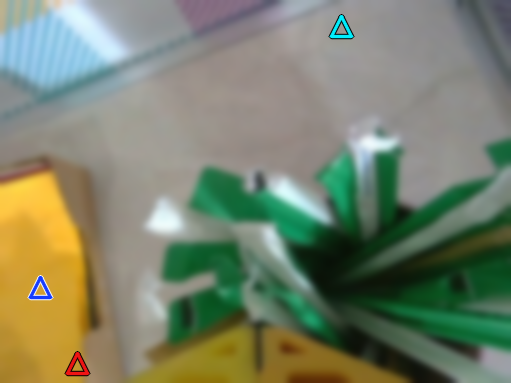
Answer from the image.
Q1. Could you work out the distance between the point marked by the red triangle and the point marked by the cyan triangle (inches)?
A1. 13.7 inches

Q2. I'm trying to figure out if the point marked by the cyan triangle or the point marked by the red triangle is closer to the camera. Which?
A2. The point marked by the red triangle

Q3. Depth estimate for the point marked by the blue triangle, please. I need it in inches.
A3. 13.2 inches

